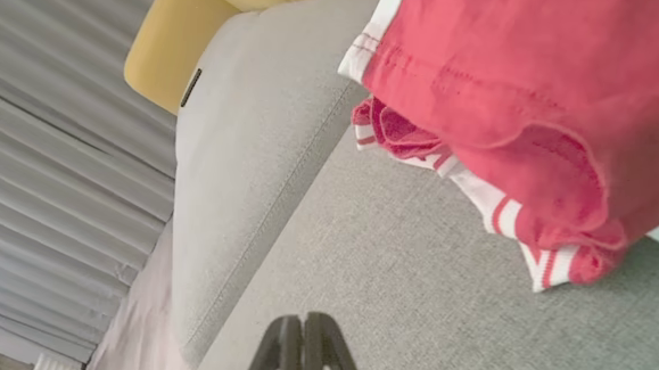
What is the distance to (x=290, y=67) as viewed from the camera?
0.812m

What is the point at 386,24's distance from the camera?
9.10 inches

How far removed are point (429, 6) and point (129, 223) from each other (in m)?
3.932

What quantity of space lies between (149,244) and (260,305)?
3766 mm

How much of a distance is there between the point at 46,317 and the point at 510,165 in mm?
4392

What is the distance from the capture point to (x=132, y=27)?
3600mm

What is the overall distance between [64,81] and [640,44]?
3.892 meters

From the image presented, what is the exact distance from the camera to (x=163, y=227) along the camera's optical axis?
12.818ft

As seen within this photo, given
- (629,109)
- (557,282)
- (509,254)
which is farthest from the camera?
(509,254)

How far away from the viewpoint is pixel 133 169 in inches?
149.34

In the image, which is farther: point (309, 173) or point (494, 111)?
point (309, 173)

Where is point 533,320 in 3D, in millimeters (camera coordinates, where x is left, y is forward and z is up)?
(-65, 179, -43)

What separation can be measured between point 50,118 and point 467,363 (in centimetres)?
389.4

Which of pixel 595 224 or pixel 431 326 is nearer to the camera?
pixel 595 224

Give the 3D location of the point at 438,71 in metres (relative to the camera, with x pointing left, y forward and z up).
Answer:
(-0.033, 0.179, 0.033)

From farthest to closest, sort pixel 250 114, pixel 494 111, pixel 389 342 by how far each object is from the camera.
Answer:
pixel 250 114, pixel 389 342, pixel 494 111

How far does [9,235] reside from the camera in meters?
3.690

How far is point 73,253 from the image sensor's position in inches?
150.36

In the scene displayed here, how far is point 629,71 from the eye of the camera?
13.1 cm

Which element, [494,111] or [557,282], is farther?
[557,282]

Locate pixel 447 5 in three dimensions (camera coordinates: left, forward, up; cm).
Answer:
(-3.7, 19.3, 5.6)

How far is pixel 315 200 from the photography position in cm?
41.4

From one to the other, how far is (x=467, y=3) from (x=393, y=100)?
39mm
